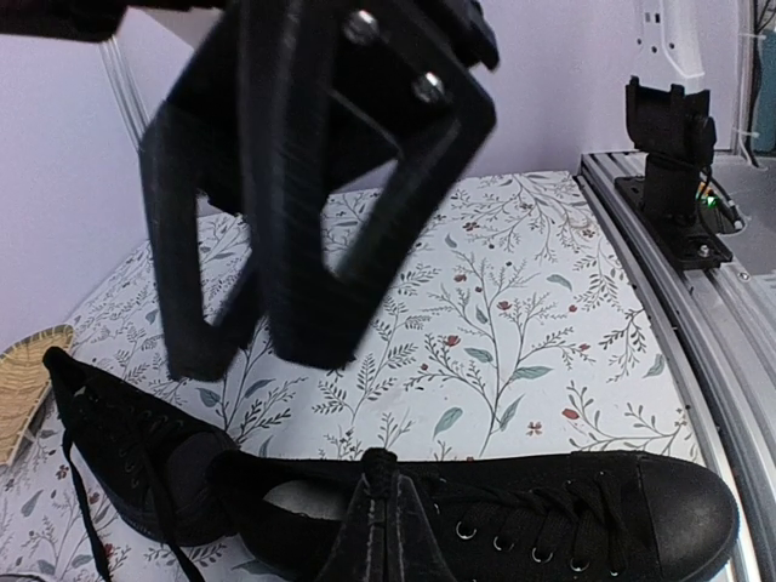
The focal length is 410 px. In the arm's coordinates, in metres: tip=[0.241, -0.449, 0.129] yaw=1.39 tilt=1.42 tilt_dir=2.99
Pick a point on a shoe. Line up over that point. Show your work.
Shoe: at (577, 515)
Going straight down, the gripper lands at: (385, 494)
Gap right in the image ≈ 0.065 m
Gap up in the image ≈ 0.014 m, after correcting for the viewing angle (in raw pixels, the point is below the landing spot)
Image right, in the arm's axes = (cos(yaw), sin(yaw)) = (cos(1.39), sin(1.39)) = (0.180, 0.984)
Image up, in the arm's axes = (-sin(yaw), cos(yaw)) = (-0.984, 0.180)
Move = gap right * image right + gap up * image up = 0.065 * (0.180, 0.984) + 0.014 * (-0.984, 0.180) = (-0.002, 0.066) m
New position = tip + move = (0.241, -0.449) + (-0.002, 0.066) = (0.239, -0.383) m
Distance to move = sqrt((-0.002)^2 + 0.066^2) = 0.066 m
Lined up to begin with (within 0.02 m)? 0.066 >= 0.02, so no
